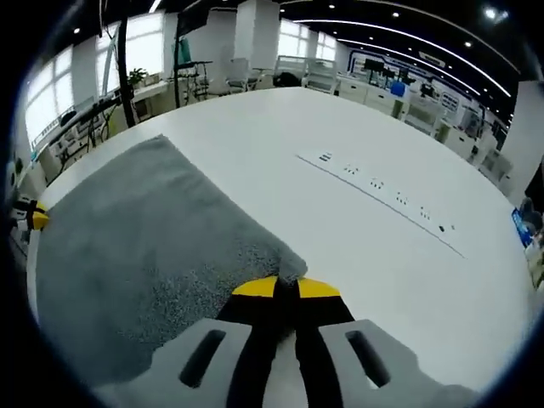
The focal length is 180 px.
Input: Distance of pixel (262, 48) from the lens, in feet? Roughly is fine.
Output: 10 ft
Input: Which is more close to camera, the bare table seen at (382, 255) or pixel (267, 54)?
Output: The bare table seen at (382, 255)
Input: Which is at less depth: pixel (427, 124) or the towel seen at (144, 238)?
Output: The towel seen at (144, 238)
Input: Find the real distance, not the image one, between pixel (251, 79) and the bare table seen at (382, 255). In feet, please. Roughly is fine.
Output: 11 ft
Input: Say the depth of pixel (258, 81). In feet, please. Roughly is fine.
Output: 9 ft
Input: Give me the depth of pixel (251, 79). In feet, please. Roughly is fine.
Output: 9 ft
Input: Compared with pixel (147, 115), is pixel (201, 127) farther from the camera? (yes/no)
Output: No
